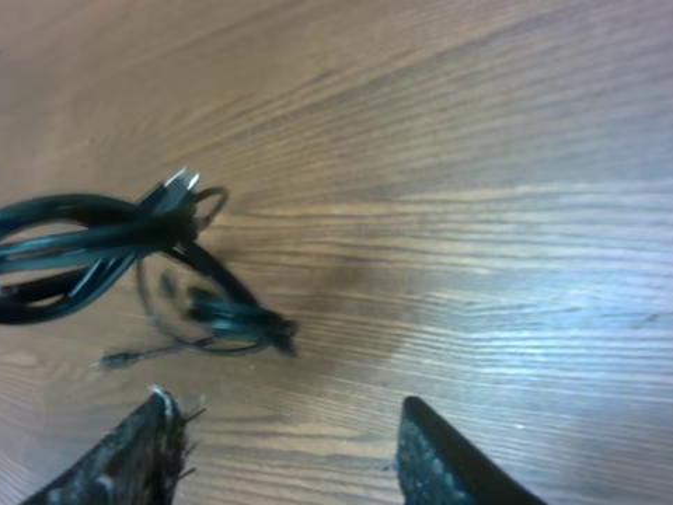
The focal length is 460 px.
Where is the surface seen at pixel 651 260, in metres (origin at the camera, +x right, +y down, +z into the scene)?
(0.164, 0.004, 0.252)

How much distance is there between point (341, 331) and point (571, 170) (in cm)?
17.9

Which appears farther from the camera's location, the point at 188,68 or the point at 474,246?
the point at 188,68

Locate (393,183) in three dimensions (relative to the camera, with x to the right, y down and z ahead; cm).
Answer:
(4.1, -5.1, 33.7)

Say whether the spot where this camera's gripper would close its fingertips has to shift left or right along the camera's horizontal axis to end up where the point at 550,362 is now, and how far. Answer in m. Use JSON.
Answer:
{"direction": "right", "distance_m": 0.127}

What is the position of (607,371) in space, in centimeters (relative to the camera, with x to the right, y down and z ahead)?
(14.2, 6.2, 25.0)

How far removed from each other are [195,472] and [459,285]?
263mm

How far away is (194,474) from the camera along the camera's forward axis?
368mm

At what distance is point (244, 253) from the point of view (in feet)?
1.290

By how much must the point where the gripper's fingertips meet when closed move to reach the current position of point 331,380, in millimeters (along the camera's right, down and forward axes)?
(4, 57, 232)

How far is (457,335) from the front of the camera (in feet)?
0.956

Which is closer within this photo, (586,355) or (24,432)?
(586,355)

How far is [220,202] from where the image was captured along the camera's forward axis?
1.386ft

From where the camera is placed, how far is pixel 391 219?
1.086 feet

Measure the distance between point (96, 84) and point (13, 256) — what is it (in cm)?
55.8

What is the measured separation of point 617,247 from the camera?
26.0 cm

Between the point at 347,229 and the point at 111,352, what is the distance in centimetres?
29.1

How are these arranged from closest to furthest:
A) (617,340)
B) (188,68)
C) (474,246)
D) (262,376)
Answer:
(617,340), (474,246), (262,376), (188,68)

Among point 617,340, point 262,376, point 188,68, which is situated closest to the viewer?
point 617,340

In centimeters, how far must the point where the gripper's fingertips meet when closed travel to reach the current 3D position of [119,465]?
3.9

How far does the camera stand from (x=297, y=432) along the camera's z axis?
0.330 metres

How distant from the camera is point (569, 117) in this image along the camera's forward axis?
0.287 metres

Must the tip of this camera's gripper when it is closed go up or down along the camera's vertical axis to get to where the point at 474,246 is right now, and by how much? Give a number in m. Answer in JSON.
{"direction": "up", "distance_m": 0.038}

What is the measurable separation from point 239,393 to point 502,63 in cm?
31.2

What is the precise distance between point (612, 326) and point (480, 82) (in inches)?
6.96

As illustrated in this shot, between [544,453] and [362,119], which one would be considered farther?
[362,119]

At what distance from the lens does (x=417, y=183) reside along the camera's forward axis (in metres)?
0.327
